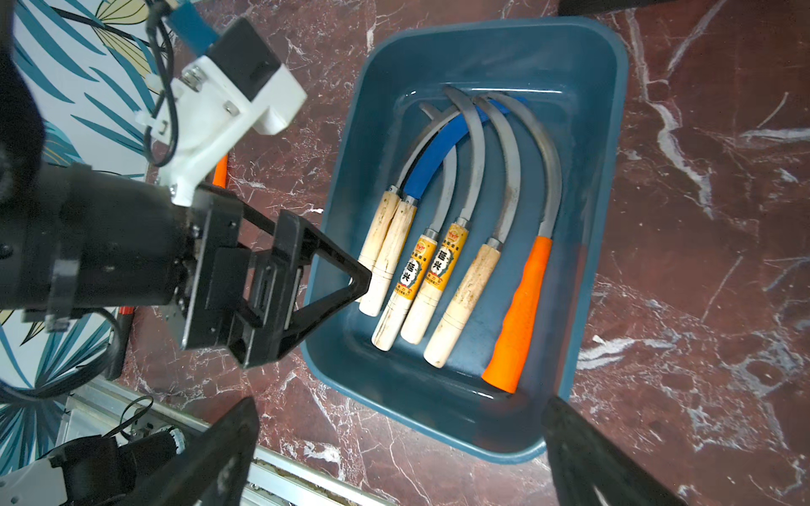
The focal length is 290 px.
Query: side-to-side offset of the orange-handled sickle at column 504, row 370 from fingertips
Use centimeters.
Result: 10.1 cm to the right.
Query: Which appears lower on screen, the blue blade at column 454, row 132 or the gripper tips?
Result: The gripper tips are lower in the photo.
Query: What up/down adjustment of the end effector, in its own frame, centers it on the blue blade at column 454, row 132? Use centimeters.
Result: You'd move 5.3 cm up.
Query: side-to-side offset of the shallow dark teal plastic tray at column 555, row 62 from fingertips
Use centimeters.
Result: 15.5 cm to the right.
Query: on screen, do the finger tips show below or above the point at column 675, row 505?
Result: The finger tips appear above the point at column 675, row 505 in the picture.
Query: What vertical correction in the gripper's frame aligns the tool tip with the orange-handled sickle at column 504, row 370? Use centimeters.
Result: Move 13.1 cm down.
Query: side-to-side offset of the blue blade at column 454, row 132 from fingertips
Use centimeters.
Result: 6.3 cm to the right.
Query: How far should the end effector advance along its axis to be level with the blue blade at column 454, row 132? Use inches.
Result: 11.4 in forward.
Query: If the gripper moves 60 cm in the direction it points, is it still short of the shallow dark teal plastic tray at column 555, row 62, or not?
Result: no
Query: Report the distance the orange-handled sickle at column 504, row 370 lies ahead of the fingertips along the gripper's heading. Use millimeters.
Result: I'd say 134 mm.
